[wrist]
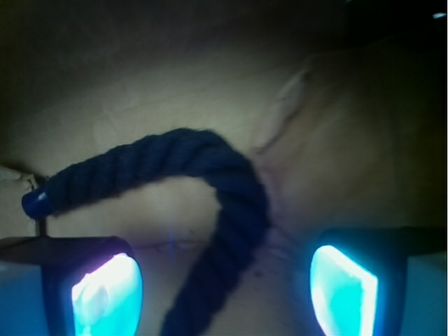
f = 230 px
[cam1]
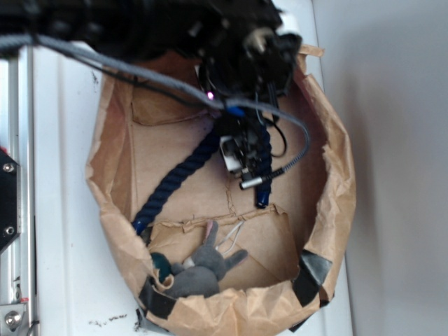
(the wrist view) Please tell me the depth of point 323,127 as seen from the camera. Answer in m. About 0.087 m.
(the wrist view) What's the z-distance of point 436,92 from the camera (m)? About 0.075 m.
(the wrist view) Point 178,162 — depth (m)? About 0.088 m.
